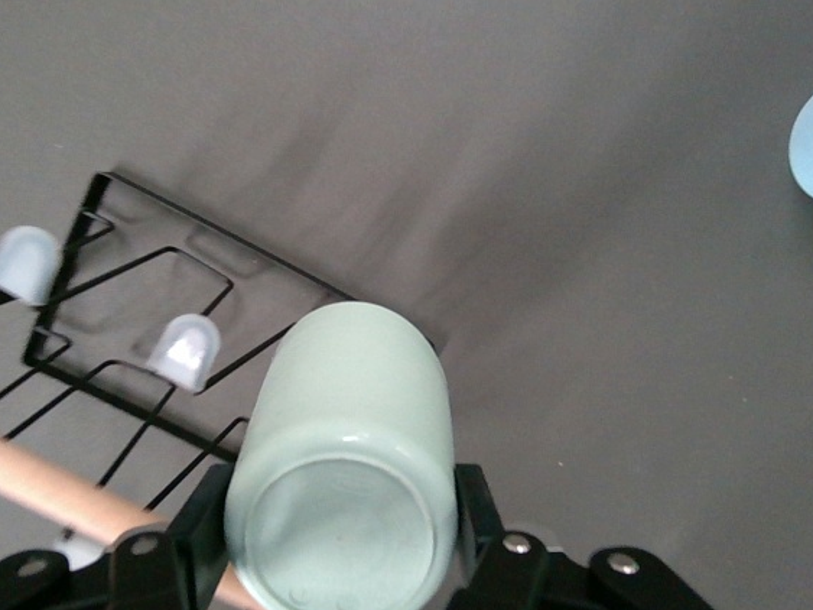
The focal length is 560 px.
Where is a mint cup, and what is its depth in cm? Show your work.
Location: (342, 502)
Edge pixels: (236, 469), (451, 469)
Span in the image = 451 - 236 = 215 px
Physical span ~ 5.0 cm
Depth = focal length * physical span / span in the image = 560 * 5.0 / 215 = 13.0 cm
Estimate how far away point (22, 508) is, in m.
0.370
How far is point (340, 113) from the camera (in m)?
0.323
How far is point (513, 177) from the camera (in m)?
0.332
